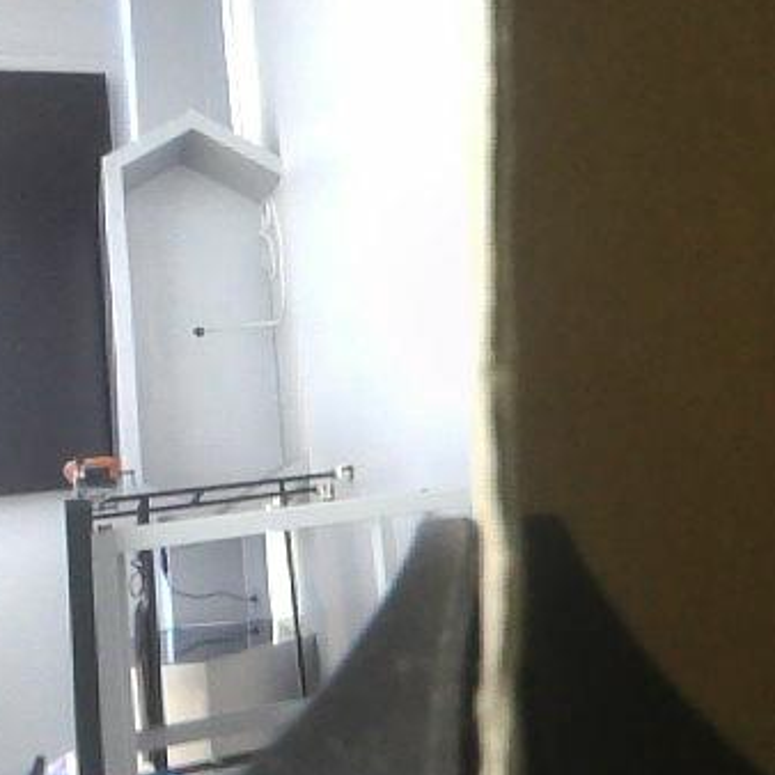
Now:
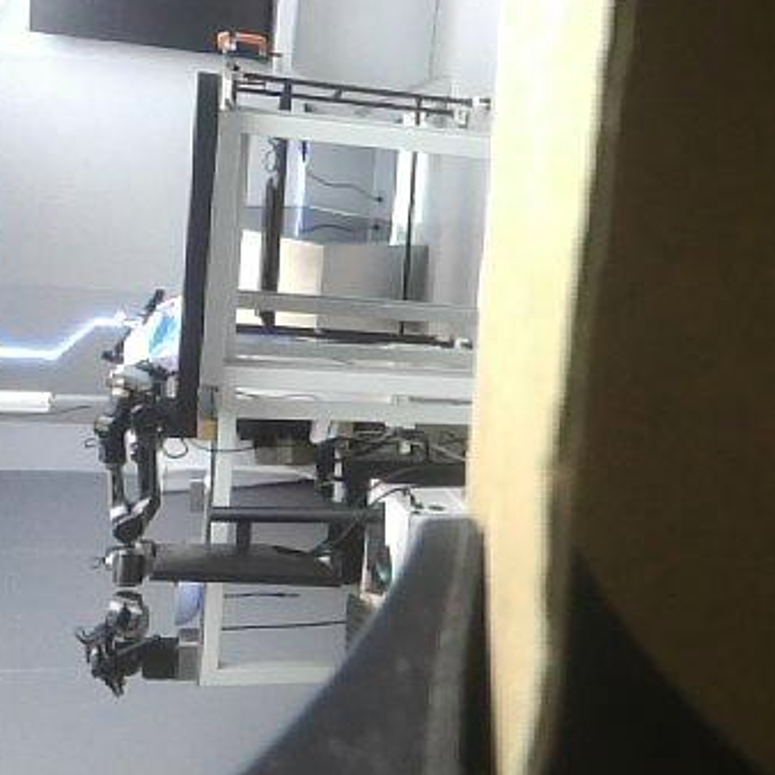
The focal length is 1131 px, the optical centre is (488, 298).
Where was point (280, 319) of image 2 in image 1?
[173, 757]
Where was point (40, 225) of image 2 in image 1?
out of view
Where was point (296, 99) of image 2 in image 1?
[154, 513]
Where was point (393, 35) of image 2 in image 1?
[240, 429]
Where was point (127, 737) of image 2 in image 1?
out of view
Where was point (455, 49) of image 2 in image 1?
[305, 428]
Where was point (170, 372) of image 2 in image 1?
out of view
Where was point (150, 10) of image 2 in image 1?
out of view
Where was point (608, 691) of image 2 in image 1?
on the gripper
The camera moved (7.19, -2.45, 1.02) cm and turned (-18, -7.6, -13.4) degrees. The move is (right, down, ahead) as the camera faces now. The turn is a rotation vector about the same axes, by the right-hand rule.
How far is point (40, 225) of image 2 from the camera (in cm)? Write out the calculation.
In image 1: out of view, so can't triangulate
Estimated depth: about 473.0 cm
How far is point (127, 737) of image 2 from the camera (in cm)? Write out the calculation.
In image 1: out of view, so can't triangulate
Estimated depth: about 330.7 cm
